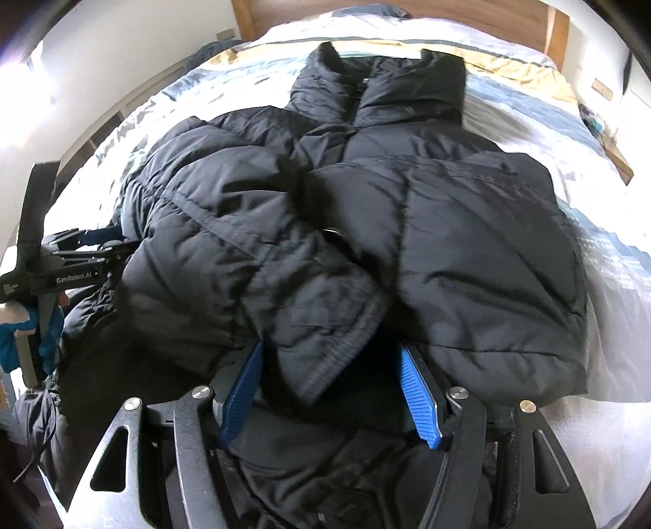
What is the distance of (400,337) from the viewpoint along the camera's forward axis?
0.378 feet

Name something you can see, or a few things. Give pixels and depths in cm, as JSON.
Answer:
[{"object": "sleeve cuff", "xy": [326, 359], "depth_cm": 10.4}]

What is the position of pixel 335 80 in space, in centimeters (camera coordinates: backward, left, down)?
(-29.2, -0.5, -29.7)

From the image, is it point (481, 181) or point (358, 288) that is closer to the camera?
point (358, 288)

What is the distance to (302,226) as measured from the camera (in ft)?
0.40

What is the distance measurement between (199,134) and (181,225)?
141 mm

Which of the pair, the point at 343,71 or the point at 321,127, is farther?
the point at 343,71

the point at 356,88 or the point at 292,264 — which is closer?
the point at 292,264

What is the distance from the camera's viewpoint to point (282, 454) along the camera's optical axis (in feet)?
0.33

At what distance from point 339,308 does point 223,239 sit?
0.07 m

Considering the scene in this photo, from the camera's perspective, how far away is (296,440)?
0.346ft

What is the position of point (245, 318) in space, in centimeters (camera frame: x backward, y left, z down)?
(-11.5, 4.2, 2.0)

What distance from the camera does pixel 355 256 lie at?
0.417ft

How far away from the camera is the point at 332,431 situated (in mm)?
110

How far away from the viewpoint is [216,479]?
0.04m

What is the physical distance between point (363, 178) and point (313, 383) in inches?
4.56

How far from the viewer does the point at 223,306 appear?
0.12 m

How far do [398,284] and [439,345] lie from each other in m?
0.04
